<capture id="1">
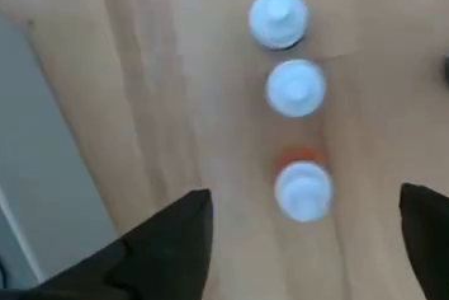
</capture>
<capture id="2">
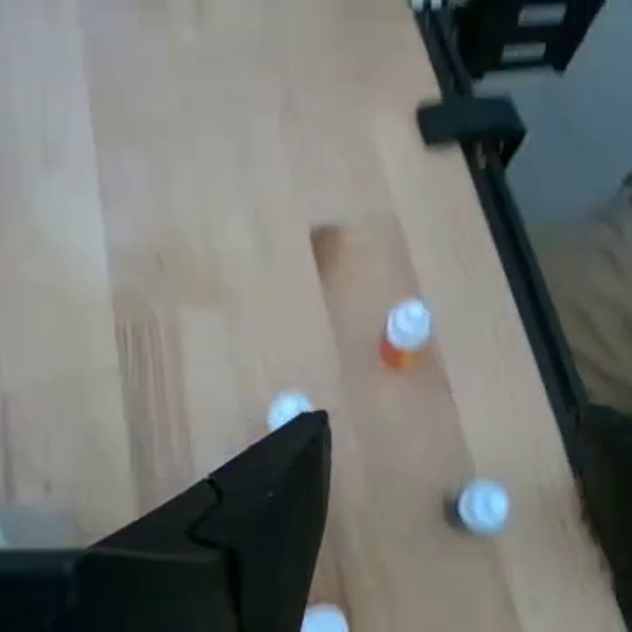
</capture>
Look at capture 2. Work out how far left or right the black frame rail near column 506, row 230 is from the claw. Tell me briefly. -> Around 1.8 inches right.
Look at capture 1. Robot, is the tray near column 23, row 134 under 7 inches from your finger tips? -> yes
